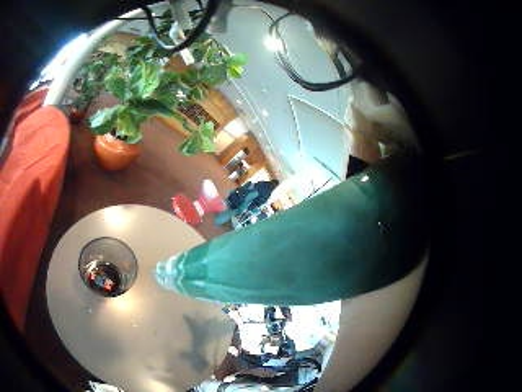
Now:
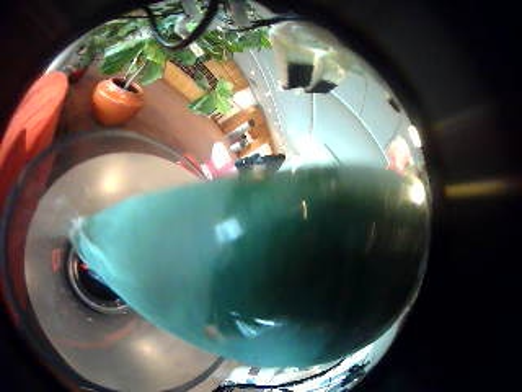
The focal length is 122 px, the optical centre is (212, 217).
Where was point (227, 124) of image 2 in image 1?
[225, 155]
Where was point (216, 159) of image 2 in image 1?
[206, 195]
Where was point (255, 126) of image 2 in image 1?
[249, 153]
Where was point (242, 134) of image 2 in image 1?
[239, 162]
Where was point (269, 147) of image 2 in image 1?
[266, 171]
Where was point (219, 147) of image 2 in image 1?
[208, 184]
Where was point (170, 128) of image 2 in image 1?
[168, 168]
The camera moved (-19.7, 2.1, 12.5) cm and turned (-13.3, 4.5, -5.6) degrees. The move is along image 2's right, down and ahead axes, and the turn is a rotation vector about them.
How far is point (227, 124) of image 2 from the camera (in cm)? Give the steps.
Match in image 1: (225, 155)
Lens distortion: too large to triangulate
Estimated depth ≈ 531.5 cm
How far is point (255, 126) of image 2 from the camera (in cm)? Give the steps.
Match in image 1: (249, 153)
Lens distortion: too large to triangulate
Estimated depth ≈ 500.3 cm
